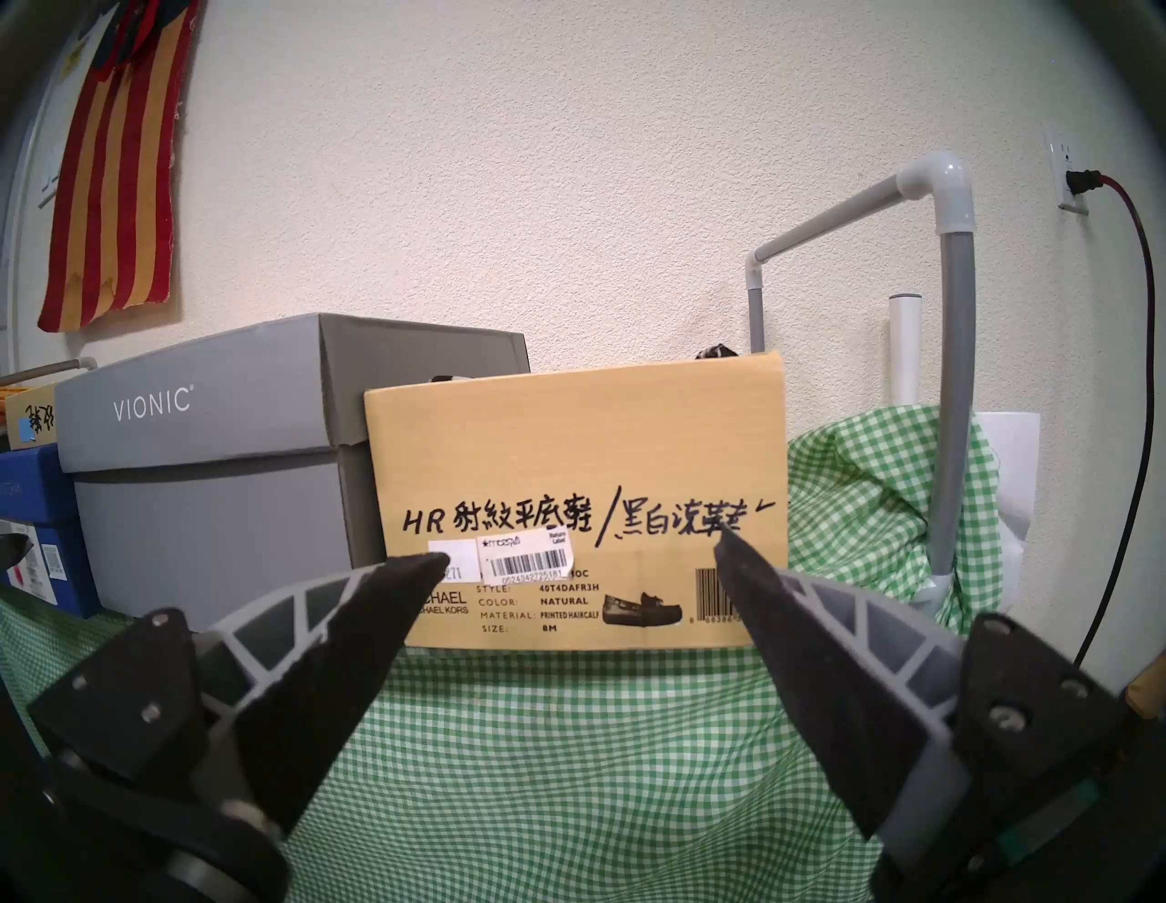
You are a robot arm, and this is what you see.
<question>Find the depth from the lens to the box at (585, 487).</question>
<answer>about 144 millimeters</answer>
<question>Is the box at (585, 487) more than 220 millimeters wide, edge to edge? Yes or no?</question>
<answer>no</answer>
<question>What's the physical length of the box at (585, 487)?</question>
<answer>about 137 millimeters</answer>
